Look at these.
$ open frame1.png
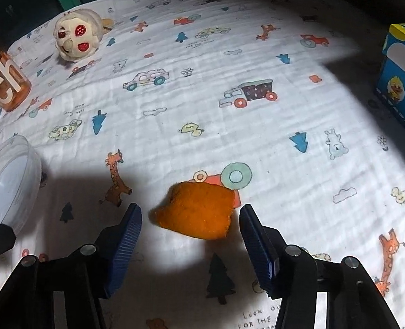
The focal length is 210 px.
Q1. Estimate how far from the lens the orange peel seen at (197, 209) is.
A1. approx. 12.1cm

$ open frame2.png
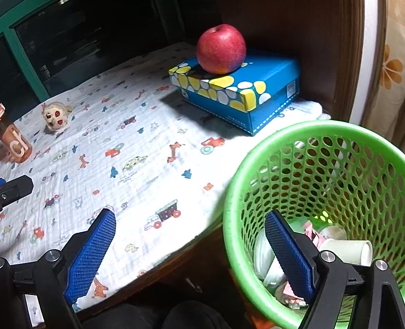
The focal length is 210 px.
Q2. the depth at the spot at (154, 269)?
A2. approx. 24.1cm

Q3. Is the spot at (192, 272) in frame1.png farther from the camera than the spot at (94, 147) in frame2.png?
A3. no

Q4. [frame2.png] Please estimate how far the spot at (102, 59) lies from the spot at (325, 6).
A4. approx. 79.6cm

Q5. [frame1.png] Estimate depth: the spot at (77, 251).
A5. approx. 7.1cm

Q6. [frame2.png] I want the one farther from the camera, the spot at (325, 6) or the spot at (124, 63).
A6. the spot at (124, 63)

